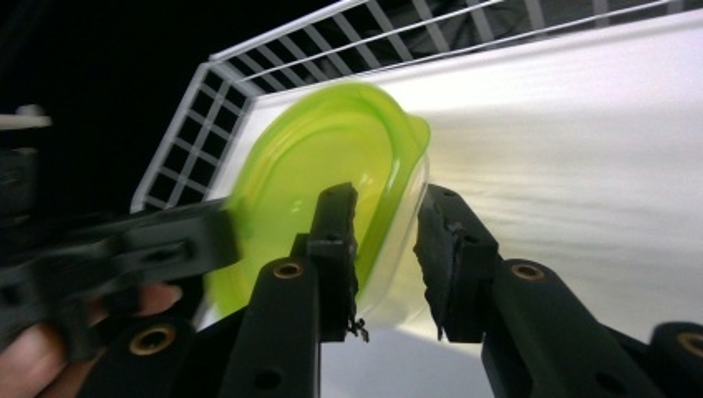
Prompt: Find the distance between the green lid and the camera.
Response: The camera is 168 mm from the green lid.

